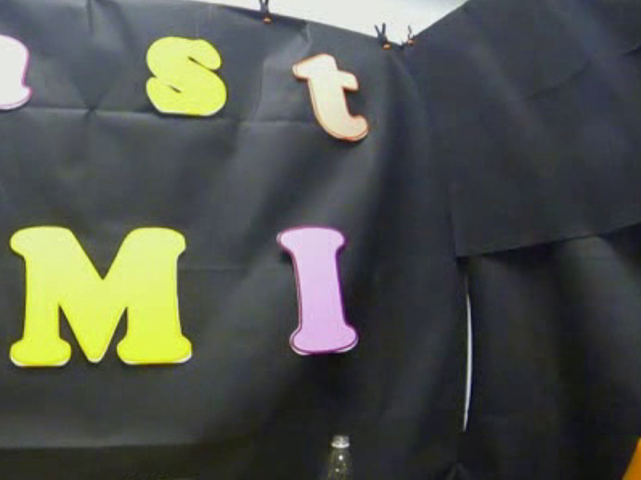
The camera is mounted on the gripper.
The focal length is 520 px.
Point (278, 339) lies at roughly 975 mm from the camera.
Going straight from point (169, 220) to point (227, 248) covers 127 mm.
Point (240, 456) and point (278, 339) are 260 mm apart.
